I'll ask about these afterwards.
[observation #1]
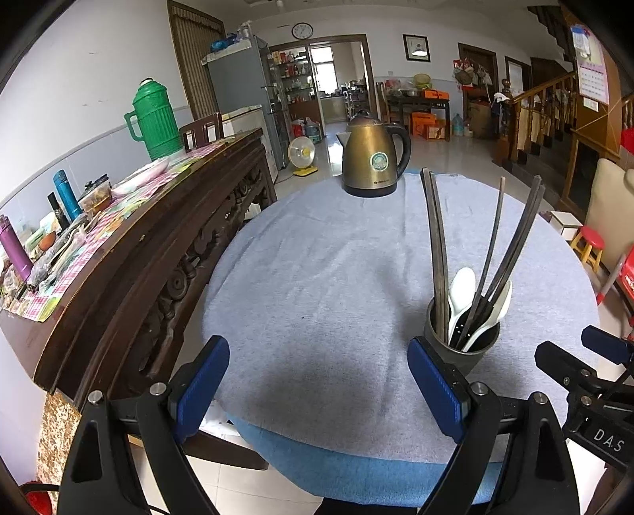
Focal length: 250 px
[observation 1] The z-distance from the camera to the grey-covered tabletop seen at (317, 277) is 39 cm.
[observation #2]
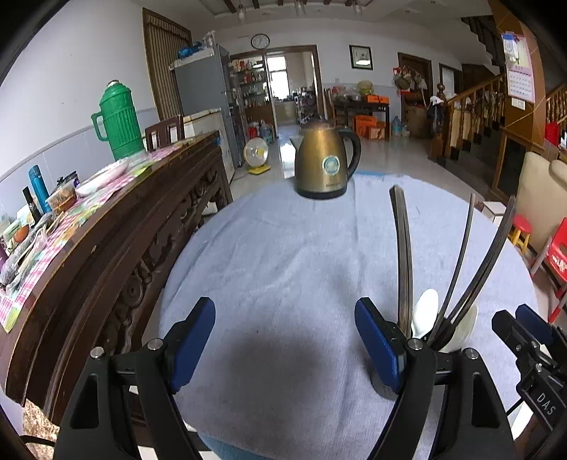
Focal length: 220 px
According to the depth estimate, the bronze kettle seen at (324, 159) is 51 cm from the camera.
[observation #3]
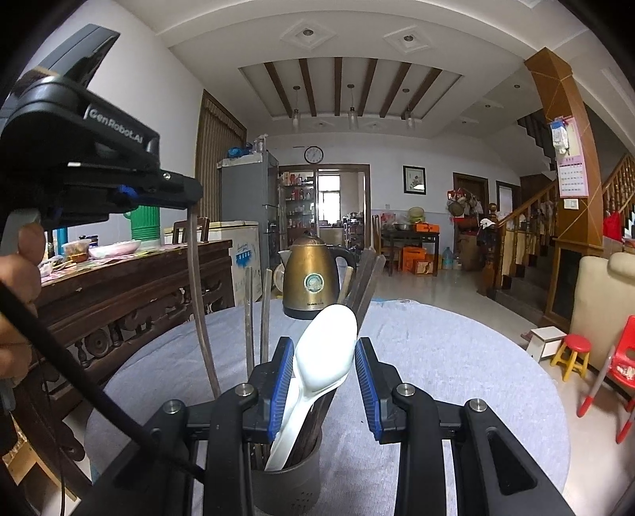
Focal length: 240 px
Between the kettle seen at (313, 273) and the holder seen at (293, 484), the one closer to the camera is the holder.
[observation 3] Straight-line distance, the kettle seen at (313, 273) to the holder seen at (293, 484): 51 cm.
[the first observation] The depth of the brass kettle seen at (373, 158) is 56 cm.
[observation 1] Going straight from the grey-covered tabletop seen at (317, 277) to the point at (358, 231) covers 15 cm.
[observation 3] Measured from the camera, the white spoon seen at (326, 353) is 12 cm away.
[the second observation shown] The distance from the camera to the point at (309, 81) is 354 cm.
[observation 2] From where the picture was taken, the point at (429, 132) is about 328 cm away.
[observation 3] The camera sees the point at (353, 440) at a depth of 23 cm.
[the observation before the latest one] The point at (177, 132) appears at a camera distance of 102 cm.
